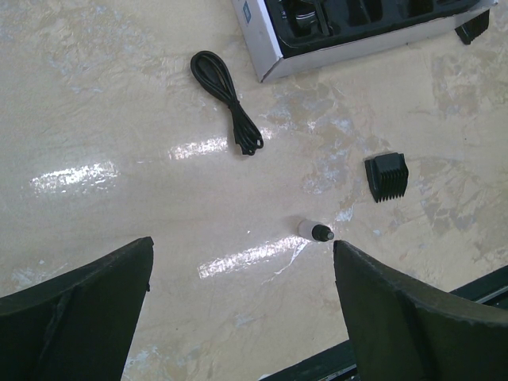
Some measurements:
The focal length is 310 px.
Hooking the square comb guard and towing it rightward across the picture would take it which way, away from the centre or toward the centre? Away from the centre
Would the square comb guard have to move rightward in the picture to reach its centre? No
